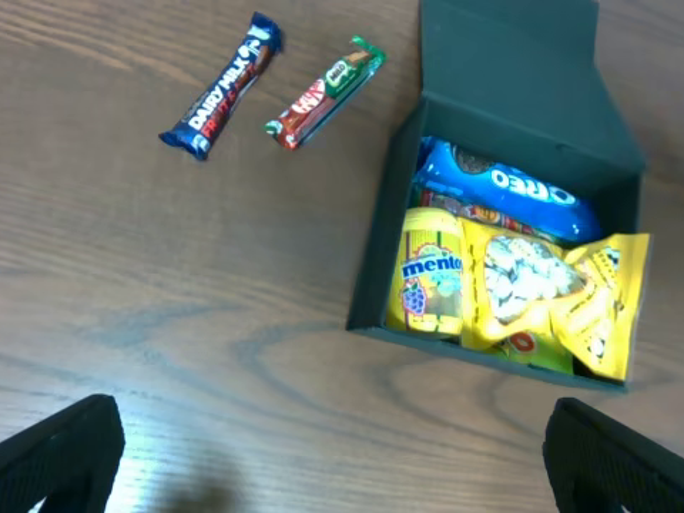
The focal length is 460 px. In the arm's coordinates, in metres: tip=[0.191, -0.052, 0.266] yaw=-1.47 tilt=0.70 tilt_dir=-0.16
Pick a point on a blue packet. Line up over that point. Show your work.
Blue packet: at (460, 175)
Going straight down, the gripper lands at: (252, 373)
Offset right in the image ≈ 0.159 m
Offset up in the image ≈ 0.160 m
Image right, in the arm's axes = (cos(yaw), sin(yaw)) = (cos(-1.47), sin(-1.47)) = (0.101, -0.995)
Image up, in the arm's axes = (-sin(yaw), cos(yaw)) = (0.995, 0.101)
Move = offset right * image right + offset up * image up = 0.159 * (0.101, -0.995) + 0.160 * (0.995, 0.101) = (0.175, -0.142) m
Target = tip + move = (0.191, -0.052) + (0.175, -0.142) = (0.366, -0.194) m
Distance to move = sqrt(0.175^2 + (-0.142)^2) = 0.225 m
Already lined up (within 0.02 m)? 0.225 >= 0.02, so no
